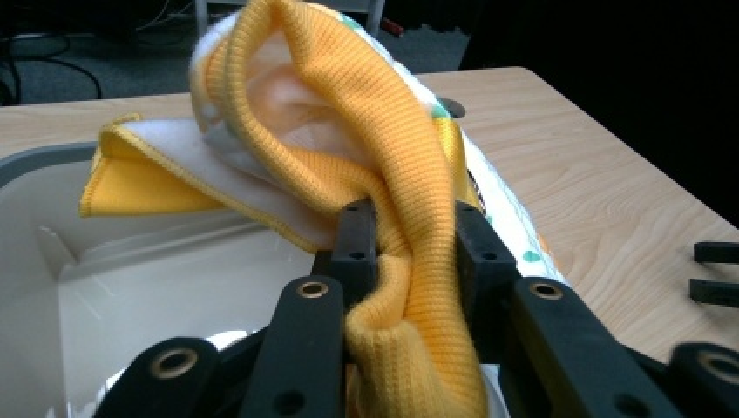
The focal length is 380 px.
Between the yellow garment at (384, 175) and the yellow knit cuff at (417, 347), the object deeper in the scene is the yellow garment.
Relative to the camera, point (88, 150) sits at a depth of 22.1 centimeters.
The range from the camera to point (13, 258) is 21.2 centimeters.
In terms of distance to the camera, between point (595, 190) and point (469, 63) the larger belongs to point (469, 63).
The depth of point (450, 129) is 12.3 centimeters.
